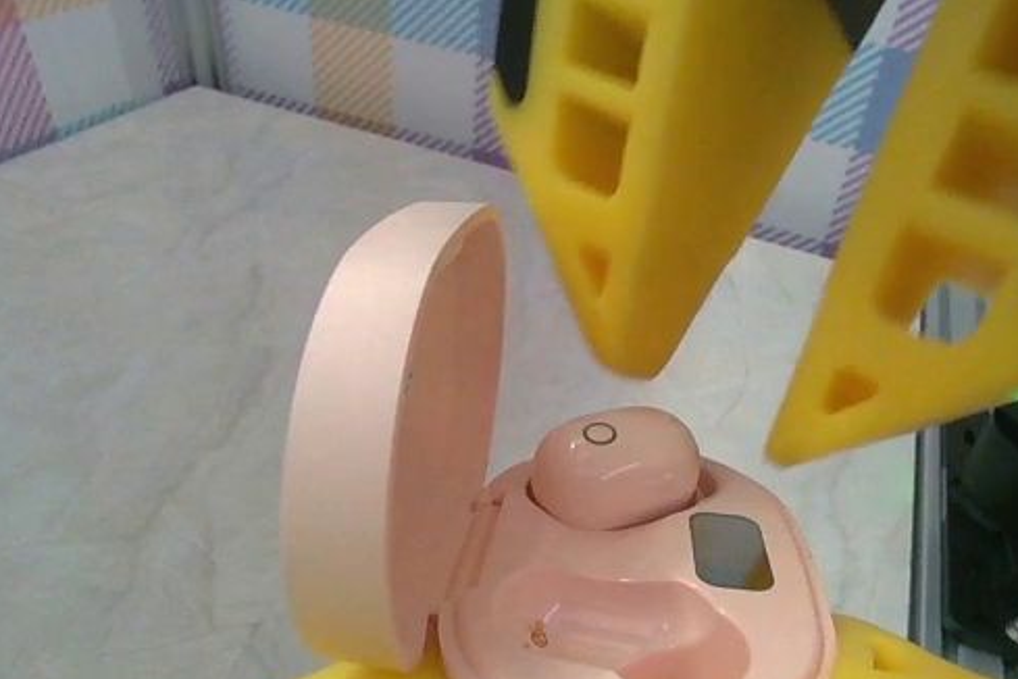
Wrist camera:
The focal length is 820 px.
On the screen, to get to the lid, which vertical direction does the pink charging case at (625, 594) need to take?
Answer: up
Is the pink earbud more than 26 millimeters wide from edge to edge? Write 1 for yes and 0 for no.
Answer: 0
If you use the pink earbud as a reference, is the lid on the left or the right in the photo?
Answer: left
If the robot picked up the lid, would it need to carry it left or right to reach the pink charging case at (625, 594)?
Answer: right
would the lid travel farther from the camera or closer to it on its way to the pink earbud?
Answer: farther
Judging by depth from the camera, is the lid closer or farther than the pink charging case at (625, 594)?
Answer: closer
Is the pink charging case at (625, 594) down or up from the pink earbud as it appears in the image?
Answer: down
